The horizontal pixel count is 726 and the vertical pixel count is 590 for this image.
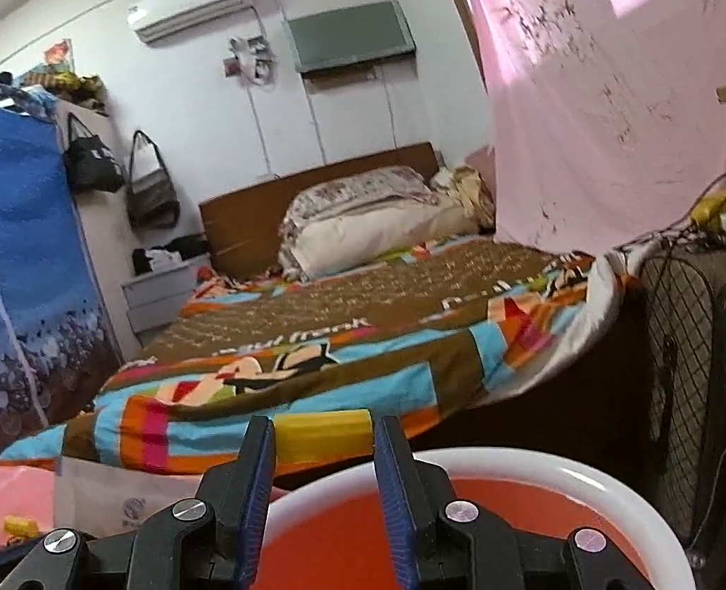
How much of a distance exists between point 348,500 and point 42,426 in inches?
51.18

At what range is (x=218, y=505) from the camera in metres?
0.078

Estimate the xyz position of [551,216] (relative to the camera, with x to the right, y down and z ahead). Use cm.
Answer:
(62.9, -26.4, 133.3)

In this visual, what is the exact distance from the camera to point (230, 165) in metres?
2.430

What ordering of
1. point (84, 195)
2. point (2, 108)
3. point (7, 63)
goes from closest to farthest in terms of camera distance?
point (2, 108) → point (84, 195) → point (7, 63)

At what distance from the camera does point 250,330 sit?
122.9 cm

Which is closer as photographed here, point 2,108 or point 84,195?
point 2,108

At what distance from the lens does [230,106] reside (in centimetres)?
236.6

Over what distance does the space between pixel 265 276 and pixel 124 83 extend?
1634mm

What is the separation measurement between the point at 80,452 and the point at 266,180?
7.066 feet

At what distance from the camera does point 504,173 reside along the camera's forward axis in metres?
1.579

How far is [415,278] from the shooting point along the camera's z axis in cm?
136.9

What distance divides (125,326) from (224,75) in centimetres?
160.7

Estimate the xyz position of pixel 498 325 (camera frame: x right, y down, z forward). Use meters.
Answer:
(0.200, 0.042, 0.613)

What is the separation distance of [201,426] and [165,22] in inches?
103.36

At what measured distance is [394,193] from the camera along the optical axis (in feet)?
6.540

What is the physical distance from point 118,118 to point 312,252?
1676mm

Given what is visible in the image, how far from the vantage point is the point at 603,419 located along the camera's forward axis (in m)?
0.577

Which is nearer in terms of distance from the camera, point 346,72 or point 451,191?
point 451,191

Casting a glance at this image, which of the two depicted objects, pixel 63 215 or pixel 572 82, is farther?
pixel 63 215

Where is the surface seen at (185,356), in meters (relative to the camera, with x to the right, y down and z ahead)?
(-0.468, 0.161, 1.073)

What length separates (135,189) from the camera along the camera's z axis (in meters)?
2.292

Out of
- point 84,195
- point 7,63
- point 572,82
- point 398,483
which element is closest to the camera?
point 398,483
